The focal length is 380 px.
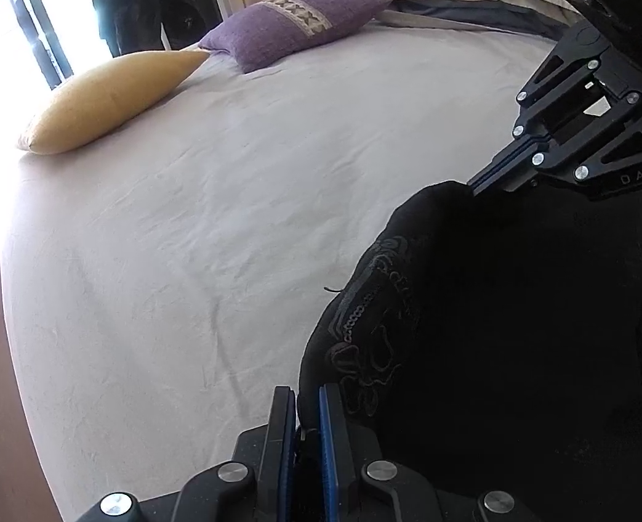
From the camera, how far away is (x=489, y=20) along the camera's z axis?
3.108ft

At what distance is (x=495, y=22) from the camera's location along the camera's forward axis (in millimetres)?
943

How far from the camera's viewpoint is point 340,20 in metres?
0.955

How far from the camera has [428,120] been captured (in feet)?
1.805

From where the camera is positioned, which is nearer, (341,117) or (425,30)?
(341,117)

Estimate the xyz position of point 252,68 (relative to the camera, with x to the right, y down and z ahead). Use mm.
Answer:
(-174, -510, 895)

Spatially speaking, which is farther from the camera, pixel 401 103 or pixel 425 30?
pixel 425 30

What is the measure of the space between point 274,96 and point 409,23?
2.270ft

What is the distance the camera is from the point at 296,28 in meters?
0.920

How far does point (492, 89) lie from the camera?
632 mm

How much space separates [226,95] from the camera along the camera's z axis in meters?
0.746

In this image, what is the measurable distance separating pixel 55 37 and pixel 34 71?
0.285 meters

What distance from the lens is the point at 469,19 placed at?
3.185 ft

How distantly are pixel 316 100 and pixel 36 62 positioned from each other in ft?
7.762

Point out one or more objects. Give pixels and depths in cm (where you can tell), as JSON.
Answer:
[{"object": "bed sheet", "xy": [205, 223]}, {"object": "purple pillow", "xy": [292, 24], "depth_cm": 92.0}, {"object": "black pants", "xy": [532, 370]}, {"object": "yellow pillow", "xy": [115, 99], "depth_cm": 74.0}]

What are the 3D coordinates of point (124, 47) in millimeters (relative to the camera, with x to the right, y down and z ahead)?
(-1110, -1282, 1738)

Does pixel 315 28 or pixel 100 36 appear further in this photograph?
pixel 100 36

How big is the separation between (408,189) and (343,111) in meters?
0.249
